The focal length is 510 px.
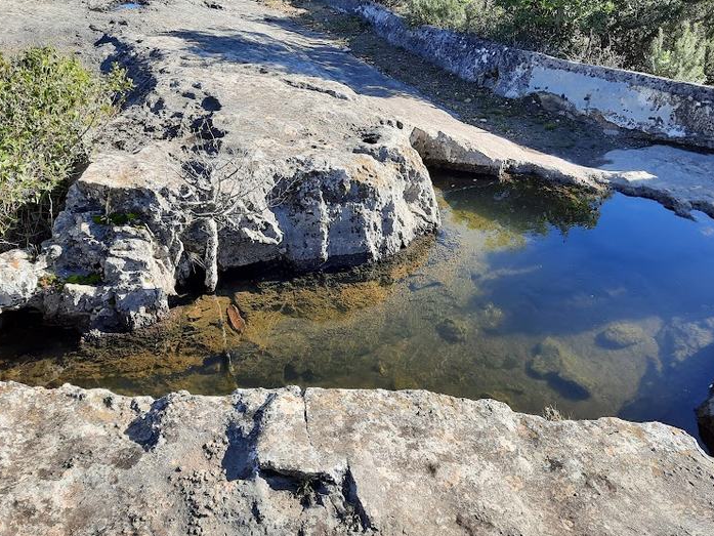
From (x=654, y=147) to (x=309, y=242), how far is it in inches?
263

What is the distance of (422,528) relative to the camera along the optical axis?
2542 millimetres

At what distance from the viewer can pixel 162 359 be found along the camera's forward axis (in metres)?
4.54

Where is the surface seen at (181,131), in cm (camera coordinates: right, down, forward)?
(-205, -161, 618)

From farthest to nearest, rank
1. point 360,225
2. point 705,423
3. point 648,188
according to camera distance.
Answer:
1. point 648,188
2. point 360,225
3. point 705,423

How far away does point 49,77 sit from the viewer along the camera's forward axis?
17.3 feet

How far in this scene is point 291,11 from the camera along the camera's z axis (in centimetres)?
1672

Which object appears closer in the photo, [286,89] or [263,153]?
[263,153]

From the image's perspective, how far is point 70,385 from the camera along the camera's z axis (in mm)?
3353

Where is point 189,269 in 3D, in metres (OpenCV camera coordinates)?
(-1.65, 0.00, 5.26)

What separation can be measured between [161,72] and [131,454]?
660cm

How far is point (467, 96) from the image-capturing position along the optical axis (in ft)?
34.3

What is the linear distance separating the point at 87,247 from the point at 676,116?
9.35 meters

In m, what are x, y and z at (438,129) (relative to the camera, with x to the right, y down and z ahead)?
(1.28, -2.16, 7.85)

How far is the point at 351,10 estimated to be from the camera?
1592cm

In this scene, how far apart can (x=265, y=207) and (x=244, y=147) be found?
88 centimetres

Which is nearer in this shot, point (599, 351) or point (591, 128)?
point (599, 351)

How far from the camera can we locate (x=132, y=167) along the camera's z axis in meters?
5.15

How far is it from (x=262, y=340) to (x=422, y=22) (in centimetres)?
1088

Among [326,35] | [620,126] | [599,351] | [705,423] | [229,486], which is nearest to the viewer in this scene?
[229,486]

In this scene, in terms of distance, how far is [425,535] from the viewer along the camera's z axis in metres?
2.51

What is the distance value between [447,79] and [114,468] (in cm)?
1050

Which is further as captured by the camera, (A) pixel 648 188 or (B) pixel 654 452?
(A) pixel 648 188
